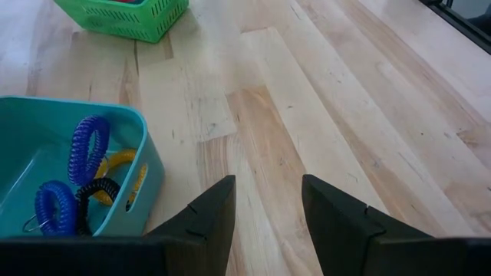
Tell me which way, left or right, the TCP should go for the teal bin at (40, 119). Tell me briefly.

From what I can see, left.

Measured only along the gripper's pointing direction, how far away from the fingertips is the yellow coil at (123, 156)? Tell me briefly.

10.0 cm along the approach axis.

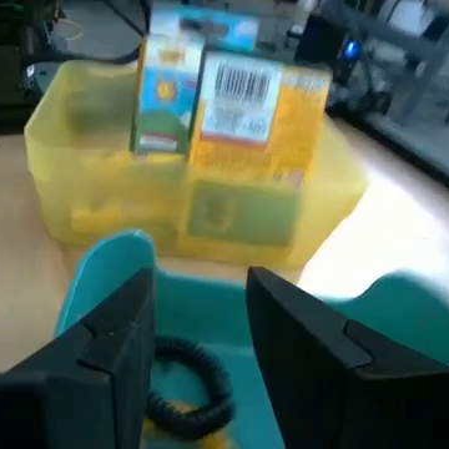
Tell me which way, left or right, the TCP should go for the yellow bin at (221, 217). Tell me briefly.

From what I can see, right.

Measured only along the gripper's pointing direction, how far away from the fingertips is the black coil at (191, 424)? Tell me briefly.

1.6 cm along the approach axis.

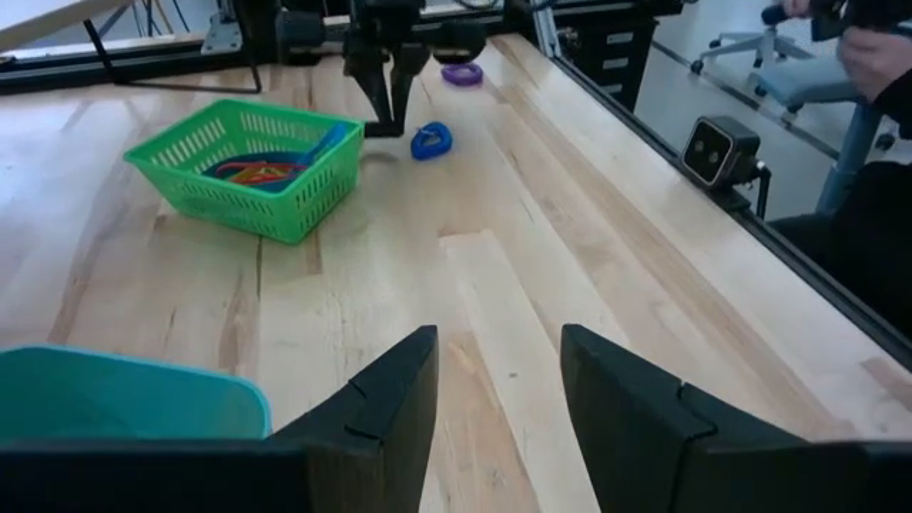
Tell me which way, left or right, the TCP should go for the green basket at (235, 127). Tell me briefly.

From what I can see, left.

Measured only along the gripper's pointing direction, how far away from the fingertips is the teal bin at (77, 392)? Tell me briefly.

9.3 cm along the approach axis.

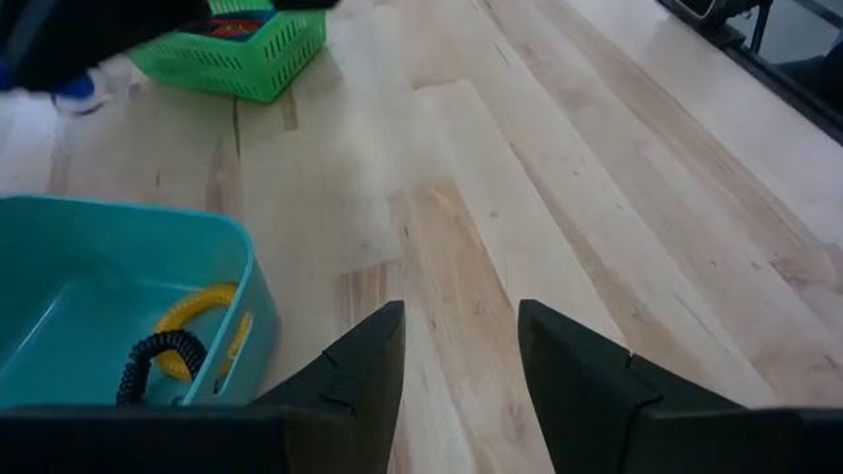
Tell me which way, left or right, the TCP should go for the black coil at (177, 340). Tell me briefly.

From what I can see, left.

Measured only along the gripper's pointing direction, how far away from the fingertips is the black coil at (177, 340)? Tell me briefly.

6.5 cm along the approach axis.

